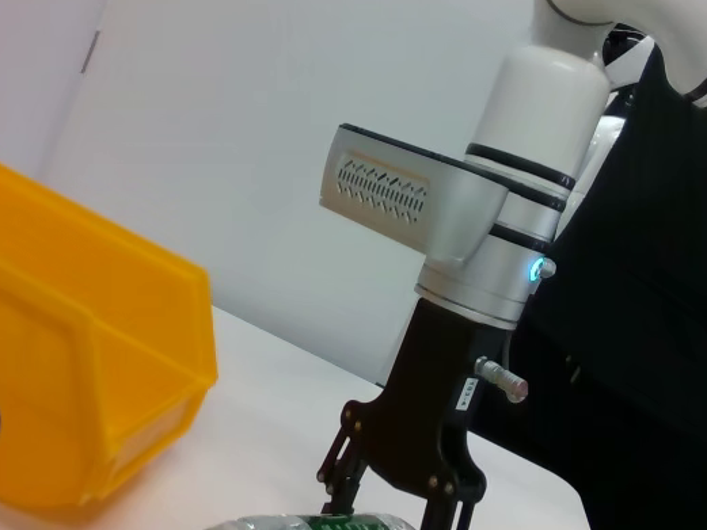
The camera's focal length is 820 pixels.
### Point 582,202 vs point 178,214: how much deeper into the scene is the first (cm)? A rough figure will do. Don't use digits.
eighteen centimetres

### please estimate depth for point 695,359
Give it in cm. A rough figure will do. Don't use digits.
one hundred three centimetres

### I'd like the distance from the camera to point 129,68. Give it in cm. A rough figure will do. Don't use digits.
eighty-two centimetres

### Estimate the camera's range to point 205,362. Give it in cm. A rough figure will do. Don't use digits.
fifty-two centimetres

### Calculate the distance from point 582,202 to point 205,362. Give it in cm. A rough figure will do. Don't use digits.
sixty-five centimetres

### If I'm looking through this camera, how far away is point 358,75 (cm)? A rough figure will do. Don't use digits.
eighty-one centimetres

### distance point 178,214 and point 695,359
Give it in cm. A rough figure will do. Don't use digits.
sixty-five centimetres

